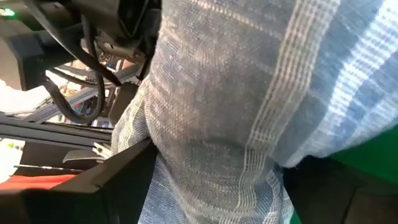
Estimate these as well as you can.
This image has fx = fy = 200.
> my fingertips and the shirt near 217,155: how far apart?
0.030 m
